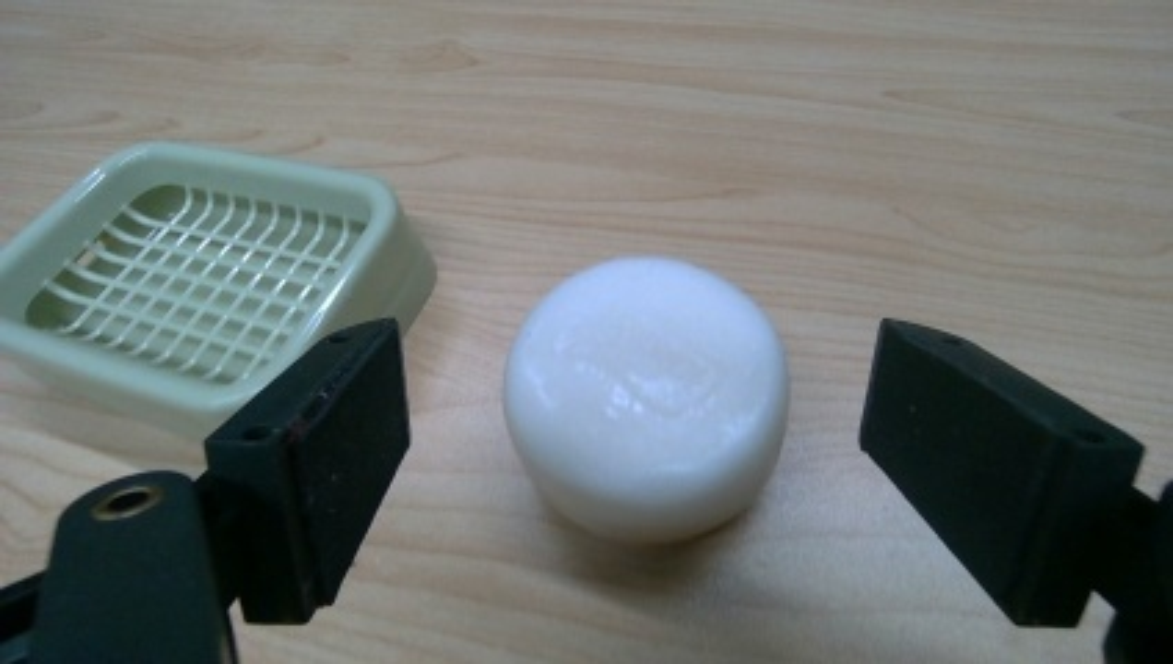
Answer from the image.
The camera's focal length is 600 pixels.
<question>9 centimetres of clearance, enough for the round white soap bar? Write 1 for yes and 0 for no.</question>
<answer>1</answer>
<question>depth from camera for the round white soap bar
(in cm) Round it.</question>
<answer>Along the camera's viewing axis, the round white soap bar is 13 centimetres out.</answer>
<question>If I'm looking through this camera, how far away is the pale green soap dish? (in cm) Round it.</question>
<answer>The pale green soap dish has a depth from the camera of 19 centimetres.</answer>
